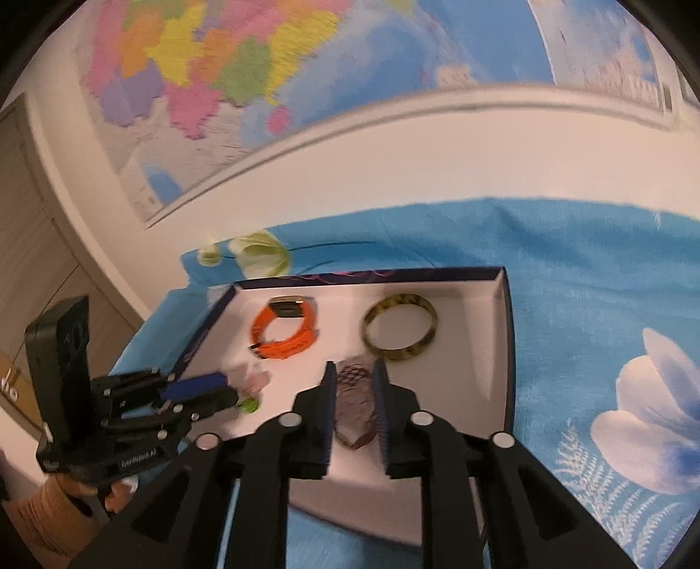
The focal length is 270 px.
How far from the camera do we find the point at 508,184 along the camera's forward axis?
20.5 centimetres

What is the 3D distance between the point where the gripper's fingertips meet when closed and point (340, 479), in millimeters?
74

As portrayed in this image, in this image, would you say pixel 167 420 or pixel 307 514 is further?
pixel 167 420

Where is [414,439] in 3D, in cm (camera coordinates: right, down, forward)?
(1.9, 4.2, 7.3)

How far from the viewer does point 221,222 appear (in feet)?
1.297

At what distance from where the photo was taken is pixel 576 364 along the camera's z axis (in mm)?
128

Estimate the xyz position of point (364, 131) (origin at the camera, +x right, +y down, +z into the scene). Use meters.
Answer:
(0.013, -0.166, 0.223)

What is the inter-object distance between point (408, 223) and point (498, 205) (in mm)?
93

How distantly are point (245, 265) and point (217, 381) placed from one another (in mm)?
257

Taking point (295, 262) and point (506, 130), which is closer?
point (506, 130)

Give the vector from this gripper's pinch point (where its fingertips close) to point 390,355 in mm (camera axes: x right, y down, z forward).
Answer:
(27, 0, 58)

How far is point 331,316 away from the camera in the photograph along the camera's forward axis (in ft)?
0.806

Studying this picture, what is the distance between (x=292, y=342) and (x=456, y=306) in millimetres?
137

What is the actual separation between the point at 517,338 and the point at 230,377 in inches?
9.97

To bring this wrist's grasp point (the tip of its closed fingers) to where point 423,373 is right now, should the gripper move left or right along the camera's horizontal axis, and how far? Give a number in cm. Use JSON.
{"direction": "right", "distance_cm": 4.8}

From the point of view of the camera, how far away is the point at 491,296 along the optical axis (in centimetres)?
19.3

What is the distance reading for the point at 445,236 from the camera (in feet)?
0.801

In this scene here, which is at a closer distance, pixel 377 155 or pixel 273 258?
pixel 377 155

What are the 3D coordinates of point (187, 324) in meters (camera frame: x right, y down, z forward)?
(-0.242, 0.032, 0.344)

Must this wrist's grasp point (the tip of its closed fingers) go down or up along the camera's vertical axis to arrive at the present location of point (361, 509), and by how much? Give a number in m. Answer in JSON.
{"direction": "down", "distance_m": 0.084}

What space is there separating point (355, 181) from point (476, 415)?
24.8 cm

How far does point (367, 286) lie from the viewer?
23.7cm

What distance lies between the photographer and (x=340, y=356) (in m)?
0.212

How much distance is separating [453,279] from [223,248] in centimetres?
37.2

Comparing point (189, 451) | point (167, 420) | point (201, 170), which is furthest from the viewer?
point (201, 170)

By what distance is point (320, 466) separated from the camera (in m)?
0.067

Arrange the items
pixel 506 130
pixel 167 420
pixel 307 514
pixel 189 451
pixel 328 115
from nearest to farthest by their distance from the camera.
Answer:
1. pixel 189 451
2. pixel 307 514
3. pixel 167 420
4. pixel 506 130
5. pixel 328 115
